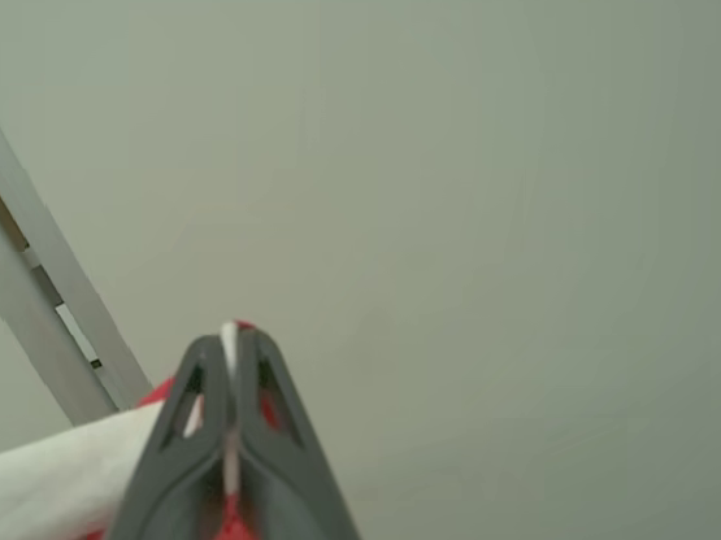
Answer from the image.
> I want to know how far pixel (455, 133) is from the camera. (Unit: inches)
roughly 19.0in
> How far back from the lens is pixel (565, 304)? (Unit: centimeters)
roughly 52.8cm
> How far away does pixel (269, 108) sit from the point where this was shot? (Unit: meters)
roughly 0.462m
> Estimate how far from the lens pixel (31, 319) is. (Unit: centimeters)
roughly 49.6cm
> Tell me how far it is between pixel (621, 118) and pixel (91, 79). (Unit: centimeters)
roughly 37.1cm
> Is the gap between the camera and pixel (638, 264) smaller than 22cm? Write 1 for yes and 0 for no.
0
